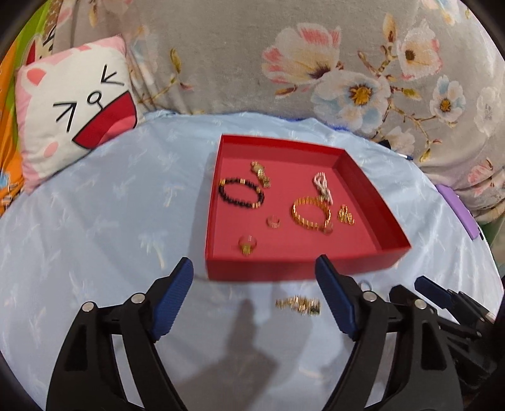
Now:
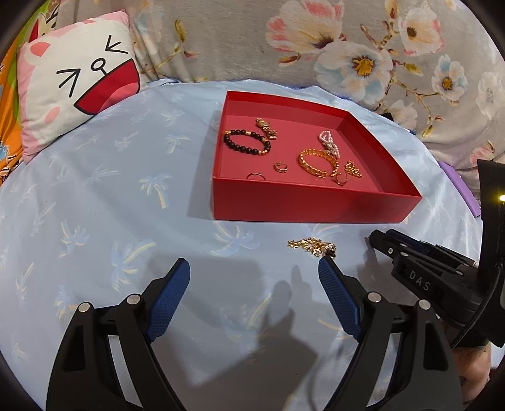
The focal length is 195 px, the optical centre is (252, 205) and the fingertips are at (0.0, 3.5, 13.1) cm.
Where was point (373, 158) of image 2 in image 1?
[367, 201]
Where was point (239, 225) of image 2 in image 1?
[232, 287]
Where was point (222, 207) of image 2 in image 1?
[215, 275]
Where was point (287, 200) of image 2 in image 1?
[274, 270]
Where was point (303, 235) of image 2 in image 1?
[290, 293]
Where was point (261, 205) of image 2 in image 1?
[251, 274]
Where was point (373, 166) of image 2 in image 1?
[366, 209]
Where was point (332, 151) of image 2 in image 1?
[325, 197]
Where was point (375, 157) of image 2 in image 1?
[369, 200]
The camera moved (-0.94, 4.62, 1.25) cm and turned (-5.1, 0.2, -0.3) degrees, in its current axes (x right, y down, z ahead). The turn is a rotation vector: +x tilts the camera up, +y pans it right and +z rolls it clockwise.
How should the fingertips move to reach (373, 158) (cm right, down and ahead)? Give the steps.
Same point in image 1: (367, 201)
Lens distortion: too large to triangulate
Depth by eye ≈ 26.2 cm
Right of the camera ≈ 19.4 cm
Down from the camera ≈ -7.5 cm
Offset = (right, down, depth) − fingertips = (19.4, -7.5, 26.2) − (0.0, 3.5, 13.1) = (19.4, -11.0, 13.1) cm
Between the fingers? no
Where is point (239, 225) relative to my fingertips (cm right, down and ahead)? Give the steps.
Same point in image 1: (232, 287)
Lens distortion: too large to triangulate
Depth by eye ≈ 17.2 cm
Right of the camera = (x − centre x) × depth / focal length = (239 − 252) × 17.2 / 195 = -1.1 cm
Down from the camera = (y − centre y) × depth / focal length = (225 − 205) × 17.2 / 195 = 1.8 cm
Offset = (right, down, depth) − fingertips = (-1.1, 1.8, 17.2) − (0.0, 3.5, 13.1) = (-1.1, -1.7, 4.1) cm
Between the fingers? no
